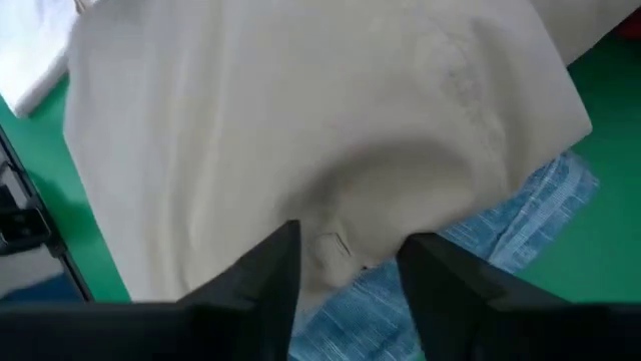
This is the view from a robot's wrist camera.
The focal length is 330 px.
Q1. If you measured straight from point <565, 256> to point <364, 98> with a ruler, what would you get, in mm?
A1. Approx. 245 millimeters

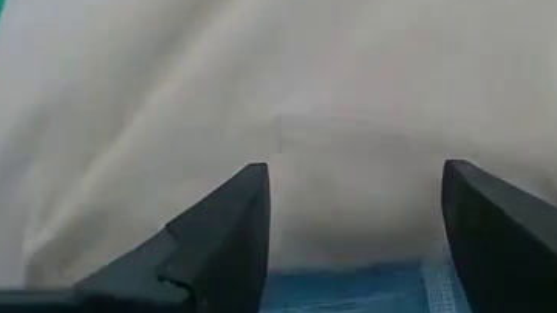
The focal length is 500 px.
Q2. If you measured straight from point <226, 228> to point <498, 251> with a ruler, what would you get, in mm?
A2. Approx. 44 millimeters

